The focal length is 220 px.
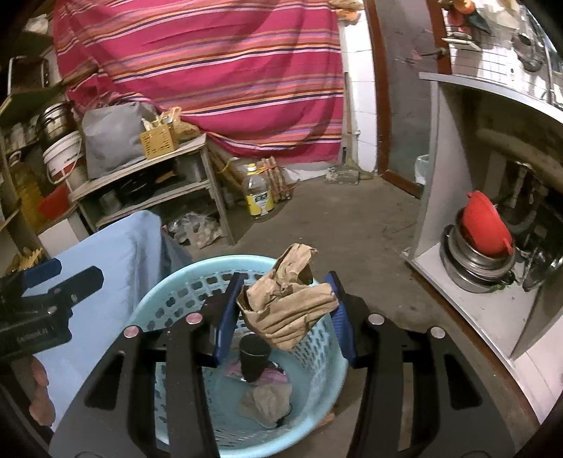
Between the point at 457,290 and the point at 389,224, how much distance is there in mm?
618

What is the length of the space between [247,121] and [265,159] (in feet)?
0.894

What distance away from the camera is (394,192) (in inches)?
53.88

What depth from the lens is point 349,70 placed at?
4.147ft

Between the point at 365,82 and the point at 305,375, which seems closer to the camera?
the point at 305,375

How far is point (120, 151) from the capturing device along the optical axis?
0.792 m

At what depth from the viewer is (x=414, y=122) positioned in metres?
1.058

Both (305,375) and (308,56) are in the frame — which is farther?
(308,56)

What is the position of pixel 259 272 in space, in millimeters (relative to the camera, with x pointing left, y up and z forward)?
(29, -64, 286)

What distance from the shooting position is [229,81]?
3.445 feet

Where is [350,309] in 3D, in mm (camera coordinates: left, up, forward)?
(-30, -37, 86)

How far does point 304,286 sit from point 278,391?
0.295 metres

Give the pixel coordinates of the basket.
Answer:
[328,373]

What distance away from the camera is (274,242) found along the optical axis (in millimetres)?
1129

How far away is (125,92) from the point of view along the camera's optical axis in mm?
858

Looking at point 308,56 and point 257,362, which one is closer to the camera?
point 257,362

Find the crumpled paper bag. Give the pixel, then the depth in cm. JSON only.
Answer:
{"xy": [286, 303], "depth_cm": 10.0}

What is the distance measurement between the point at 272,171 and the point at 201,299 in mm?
1126

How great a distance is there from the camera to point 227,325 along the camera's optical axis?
80mm
